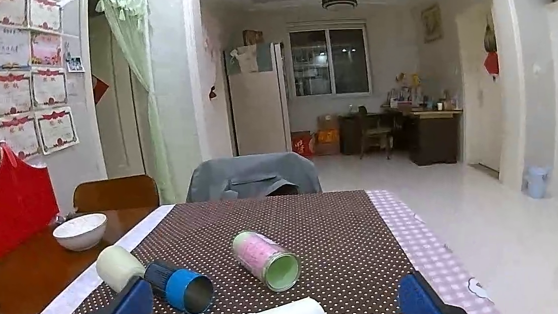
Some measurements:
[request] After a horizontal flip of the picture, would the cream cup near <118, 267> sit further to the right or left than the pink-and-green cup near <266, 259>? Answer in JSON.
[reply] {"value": "right"}
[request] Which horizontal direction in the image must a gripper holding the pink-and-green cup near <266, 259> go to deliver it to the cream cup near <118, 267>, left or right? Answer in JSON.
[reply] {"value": "left"}
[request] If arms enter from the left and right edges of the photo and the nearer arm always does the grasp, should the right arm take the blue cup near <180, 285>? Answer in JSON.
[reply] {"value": "no"}
